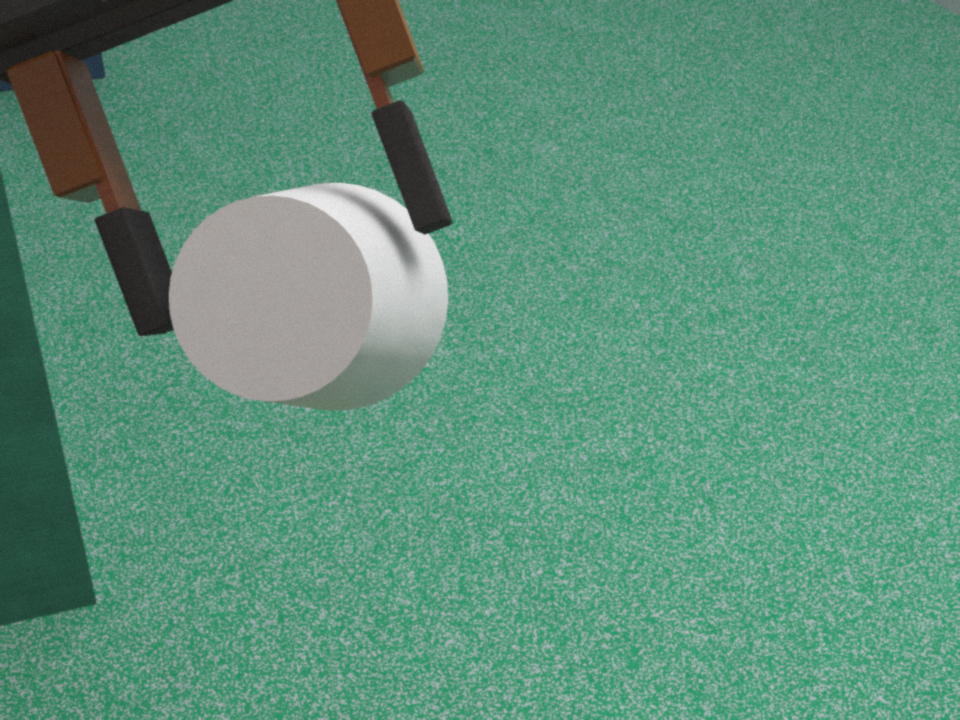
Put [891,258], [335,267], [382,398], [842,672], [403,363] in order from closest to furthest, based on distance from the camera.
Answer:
[335,267] → [403,363] → [382,398] → [842,672] → [891,258]

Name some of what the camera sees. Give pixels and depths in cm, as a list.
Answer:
- cup [310,297]: 34.5 cm

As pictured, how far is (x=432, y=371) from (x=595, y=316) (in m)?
0.28

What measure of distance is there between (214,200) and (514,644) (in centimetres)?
109.5

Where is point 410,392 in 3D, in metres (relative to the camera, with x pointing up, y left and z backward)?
(-0.046, 0.098, -2.018)

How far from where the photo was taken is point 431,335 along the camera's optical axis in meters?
0.43

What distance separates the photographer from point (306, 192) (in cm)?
37.3

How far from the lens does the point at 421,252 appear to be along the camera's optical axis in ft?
1.37

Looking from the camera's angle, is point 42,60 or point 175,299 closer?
point 175,299

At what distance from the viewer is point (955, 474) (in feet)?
6.21

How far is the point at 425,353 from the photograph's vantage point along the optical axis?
1.420ft

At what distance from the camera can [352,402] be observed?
16.29 inches

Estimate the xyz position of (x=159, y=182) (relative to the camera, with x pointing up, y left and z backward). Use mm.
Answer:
(307, 554, -2472)

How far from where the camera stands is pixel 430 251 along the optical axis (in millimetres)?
432

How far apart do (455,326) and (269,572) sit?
0.56m

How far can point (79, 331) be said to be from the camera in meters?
2.13

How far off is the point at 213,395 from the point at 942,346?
106.6 cm

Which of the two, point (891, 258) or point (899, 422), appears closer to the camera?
point (899, 422)
